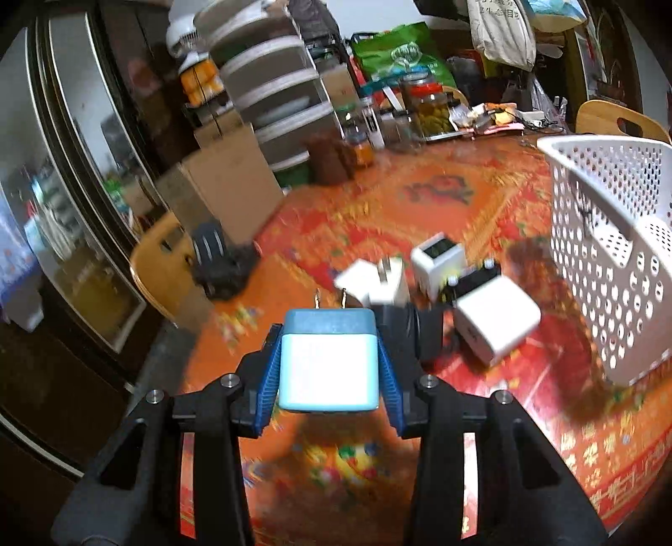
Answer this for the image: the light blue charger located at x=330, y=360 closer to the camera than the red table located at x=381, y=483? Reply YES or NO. YES
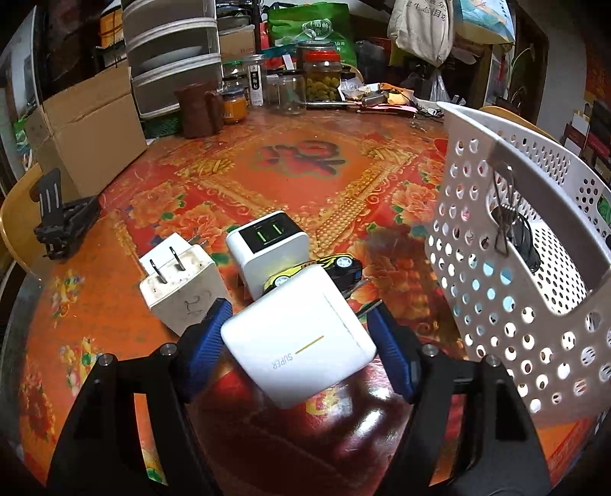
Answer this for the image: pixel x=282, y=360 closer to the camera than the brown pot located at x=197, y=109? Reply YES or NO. YES
